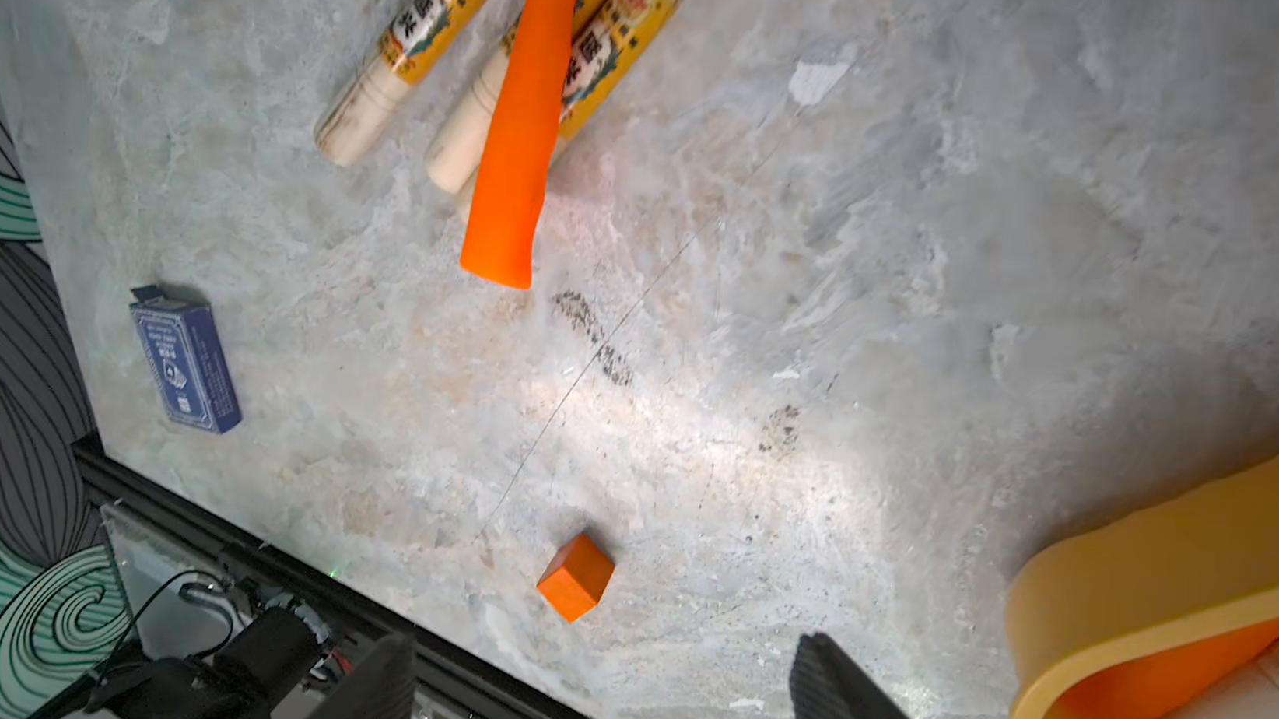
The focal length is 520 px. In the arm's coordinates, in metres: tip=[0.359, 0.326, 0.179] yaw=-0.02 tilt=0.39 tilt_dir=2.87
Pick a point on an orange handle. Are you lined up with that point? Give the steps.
Orange handle: pixel (527, 107)
Where the gripper would land: (733, 350)
Error right in the picture: about -0.081 m
Error up in the picture: about 0.095 m
Picture right, in the arm's axes = (cos(yaw), sin(yaw)) = (cos(-0.02), sin(-0.02)) = (1.000, -0.020)
Picture up, in the arm's axes = (-sin(yaw), cos(yaw)) = (0.020, 1.000)
Move = error right * picture right + error up * picture up = -0.081 * (1.000, -0.020) + 0.095 * (0.020, 1.000) = (-0.079, 0.097) m
New position = tip + move = (0.359, 0.326) + (-0.079, 0.097) = (0.280, 0.423) m
Length of the move = sqrt((-0.079)^2 + 0.097^2) = 0.125 m
Lined up (within 0.02 m)? 0.125 >= 0.02, so no
